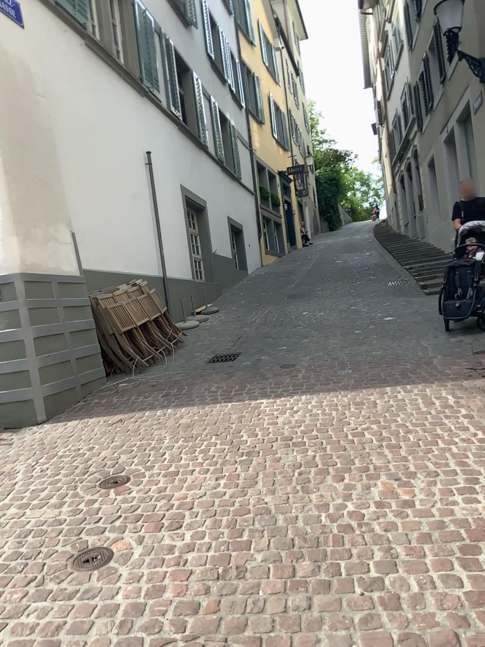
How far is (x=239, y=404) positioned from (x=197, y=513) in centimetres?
173

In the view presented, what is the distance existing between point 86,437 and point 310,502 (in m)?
2.04

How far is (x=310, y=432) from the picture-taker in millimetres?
3727

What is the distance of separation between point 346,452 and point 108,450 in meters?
1.65

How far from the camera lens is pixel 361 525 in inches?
99.1

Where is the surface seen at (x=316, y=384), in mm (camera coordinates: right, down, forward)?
(675, 614, 4883)

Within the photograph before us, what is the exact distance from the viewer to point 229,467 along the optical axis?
3297 millimetres

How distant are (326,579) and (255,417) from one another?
2.01 meters

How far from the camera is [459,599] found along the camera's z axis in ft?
6.54

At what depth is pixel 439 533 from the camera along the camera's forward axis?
7.86ft

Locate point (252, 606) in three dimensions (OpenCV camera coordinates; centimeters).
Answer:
(4, 111, 206)

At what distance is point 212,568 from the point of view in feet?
7.60

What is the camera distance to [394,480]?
291 cm

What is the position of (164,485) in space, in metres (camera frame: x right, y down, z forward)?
(-0.45, 0.99, 3.17)

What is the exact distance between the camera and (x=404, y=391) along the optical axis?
14.4 feet

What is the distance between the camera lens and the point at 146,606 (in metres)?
2.13
